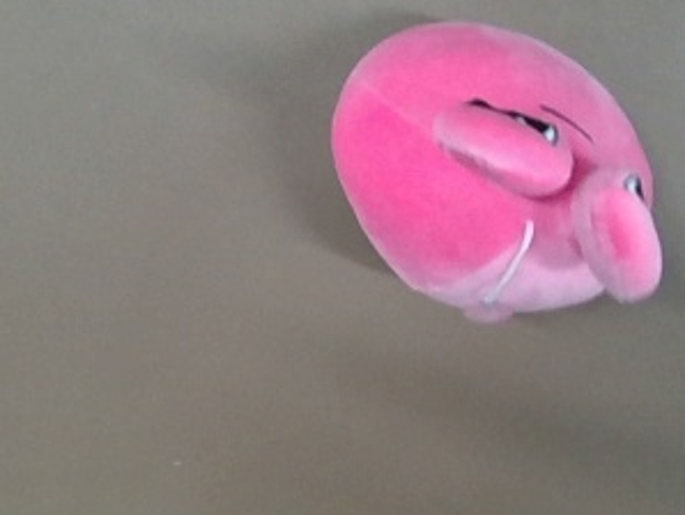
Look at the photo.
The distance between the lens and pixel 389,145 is 448 mm.
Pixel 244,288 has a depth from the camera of 586 mm.
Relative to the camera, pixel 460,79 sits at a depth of 436 mm.
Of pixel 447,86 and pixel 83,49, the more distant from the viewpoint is pixel 83,49.
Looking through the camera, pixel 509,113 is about 406 mm away.
